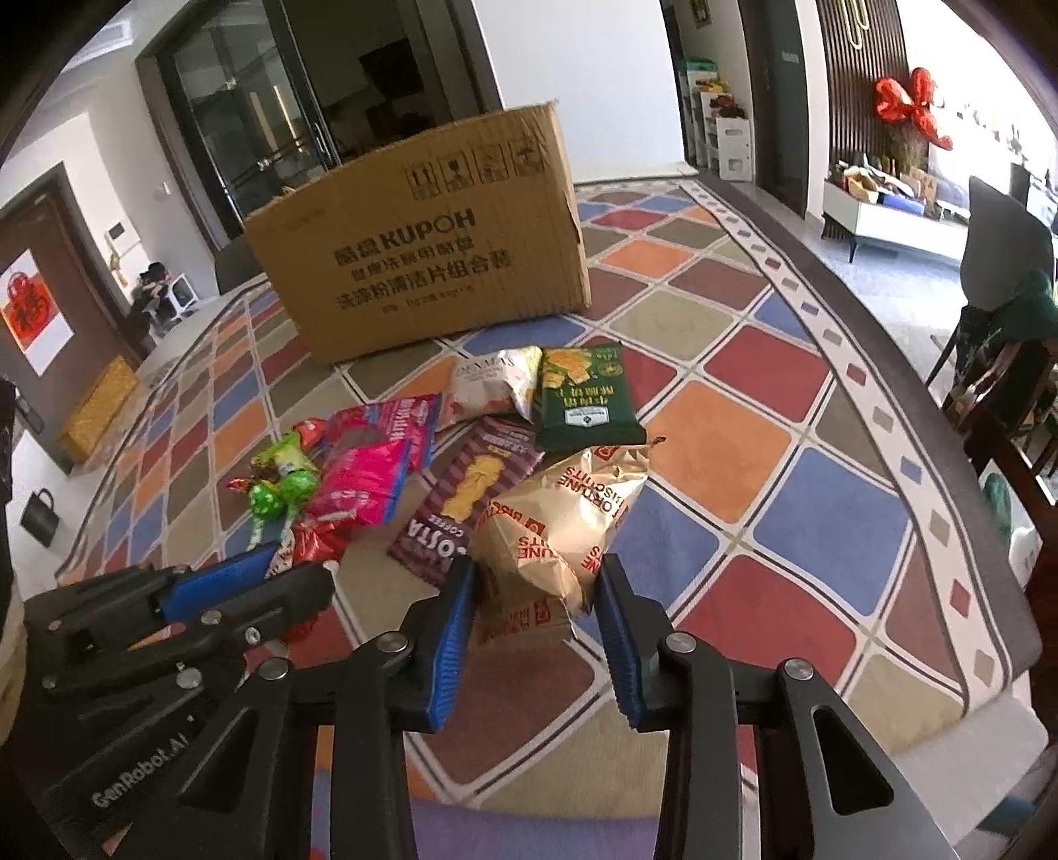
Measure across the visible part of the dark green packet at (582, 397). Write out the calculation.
Actual span ≈ 4.6 cm
Endpoints: (540, 401), (630, 394)
Apparent span = sqrt((630 - 540)^2 + (401 - 394)^2) = 90 px
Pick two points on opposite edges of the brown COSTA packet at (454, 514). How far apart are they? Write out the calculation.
Actual span ≈ 9.1 cm
Endpoints: (412, 572), (521, 424)
Apparent span = sqrt((521 - 412)^2 + (572 - 424)^2) = 184 px
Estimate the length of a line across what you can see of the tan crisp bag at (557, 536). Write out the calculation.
Actual span ≈ 3.4 cm
Endpoints: (487, 506), (602, 556)
Apparent span = sqrt((602 - 487)^2 + (556 - 506)^2) = 125 px
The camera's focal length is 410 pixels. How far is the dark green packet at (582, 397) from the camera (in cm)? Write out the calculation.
Distance = focal length * actual span / apparent span = 410 * 4.6 / 90 = 21.0 cm
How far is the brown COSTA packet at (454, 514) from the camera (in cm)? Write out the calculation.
Distance = focal length * actual span / apparent span = 410 * 9.1 / 184 = 20.3 cm
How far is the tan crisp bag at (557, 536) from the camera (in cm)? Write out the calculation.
Distance = focal length * actual span / apparent span = 410 * 3.4 / 125 = 11.2 cm
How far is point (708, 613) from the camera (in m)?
0.137
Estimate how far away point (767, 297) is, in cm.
25.8
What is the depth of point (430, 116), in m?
2.452
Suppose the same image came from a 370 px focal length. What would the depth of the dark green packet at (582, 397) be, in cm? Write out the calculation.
Distance = focal length * actual span / apparent span = 370 * 4.6 / 90 = 18.9 cm
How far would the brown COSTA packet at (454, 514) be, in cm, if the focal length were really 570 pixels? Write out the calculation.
Distance = focal length * actual span / apparent span = 570 * 9.1 / 184 = 28.2 cm
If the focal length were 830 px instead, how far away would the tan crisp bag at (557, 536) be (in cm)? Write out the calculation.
Distance = focal length * actual span / apparent span = 830 * 3.4 / 125 = 22.6 cm
